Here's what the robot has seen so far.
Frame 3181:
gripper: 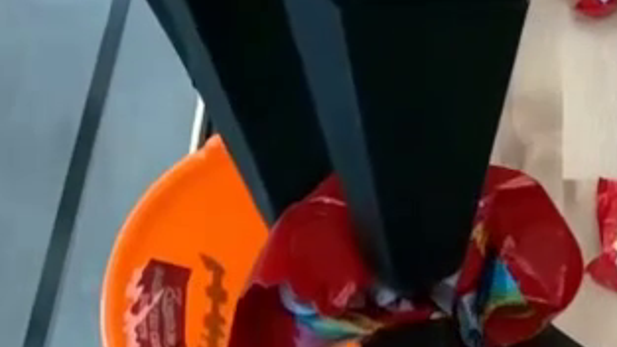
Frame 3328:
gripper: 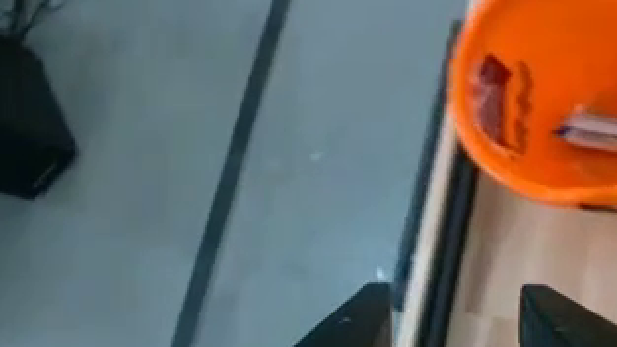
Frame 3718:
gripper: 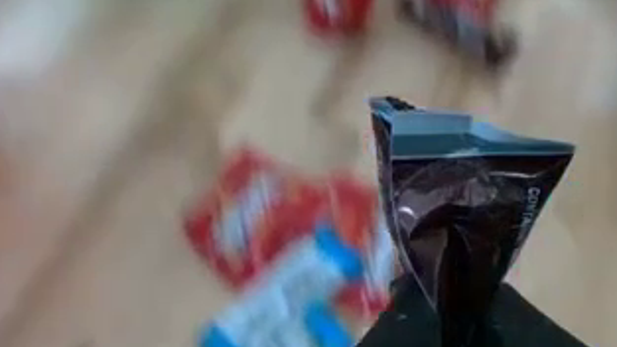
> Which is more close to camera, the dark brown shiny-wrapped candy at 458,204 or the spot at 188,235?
The dark brown shiny-wrapped candy at 458,204
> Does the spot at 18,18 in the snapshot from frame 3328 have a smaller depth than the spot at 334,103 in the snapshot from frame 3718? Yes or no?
No
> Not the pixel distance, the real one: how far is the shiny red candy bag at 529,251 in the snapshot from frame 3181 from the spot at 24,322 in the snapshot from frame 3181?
188.2 centimetres
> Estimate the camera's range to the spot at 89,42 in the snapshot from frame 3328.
247.3 centimetres
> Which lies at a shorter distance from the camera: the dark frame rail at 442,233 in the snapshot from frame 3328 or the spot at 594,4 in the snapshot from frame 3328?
The spot at 594,4 in the snapshot from frame 3328
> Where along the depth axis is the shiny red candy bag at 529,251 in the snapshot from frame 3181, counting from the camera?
8.8 centimetres
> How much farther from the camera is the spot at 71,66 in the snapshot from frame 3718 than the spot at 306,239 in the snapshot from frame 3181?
37.1 centimetres
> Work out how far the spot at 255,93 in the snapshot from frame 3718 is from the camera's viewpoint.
44.9 centimetres
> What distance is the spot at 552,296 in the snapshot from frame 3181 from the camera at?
8.5 centimetres
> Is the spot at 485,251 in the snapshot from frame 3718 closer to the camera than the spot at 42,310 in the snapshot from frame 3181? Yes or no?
Yes
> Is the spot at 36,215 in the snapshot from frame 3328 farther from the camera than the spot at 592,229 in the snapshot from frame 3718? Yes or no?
Yes
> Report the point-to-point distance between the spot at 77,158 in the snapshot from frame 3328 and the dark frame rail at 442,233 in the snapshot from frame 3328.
201.9 centimetres
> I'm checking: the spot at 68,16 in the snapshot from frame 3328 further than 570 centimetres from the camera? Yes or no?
No
